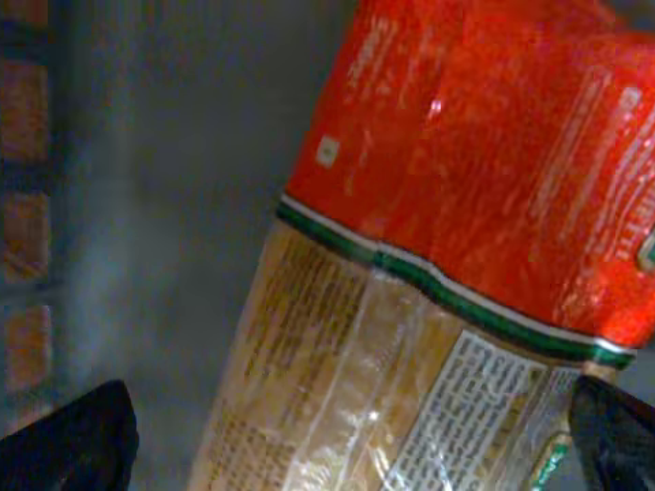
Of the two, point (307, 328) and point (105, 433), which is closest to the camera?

Point (105, 433) is closer.

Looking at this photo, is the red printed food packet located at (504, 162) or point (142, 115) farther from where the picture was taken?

Point (142, 115) sits farther back.

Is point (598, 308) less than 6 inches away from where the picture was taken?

yes

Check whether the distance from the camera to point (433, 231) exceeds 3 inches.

yes

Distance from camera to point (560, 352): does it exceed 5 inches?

no

